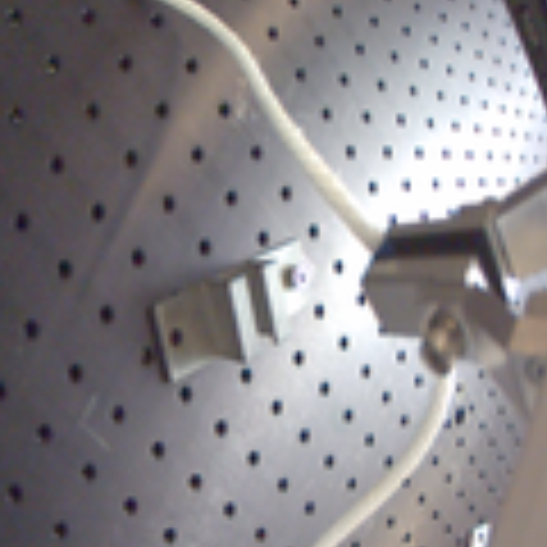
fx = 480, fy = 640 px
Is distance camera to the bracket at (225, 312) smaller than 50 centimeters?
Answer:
yep
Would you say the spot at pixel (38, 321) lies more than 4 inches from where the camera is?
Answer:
yep
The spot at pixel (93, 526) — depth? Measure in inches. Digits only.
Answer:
8
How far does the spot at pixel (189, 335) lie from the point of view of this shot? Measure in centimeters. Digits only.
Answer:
23
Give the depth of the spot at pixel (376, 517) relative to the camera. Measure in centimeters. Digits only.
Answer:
31
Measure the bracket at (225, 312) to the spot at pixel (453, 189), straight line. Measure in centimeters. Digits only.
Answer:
22
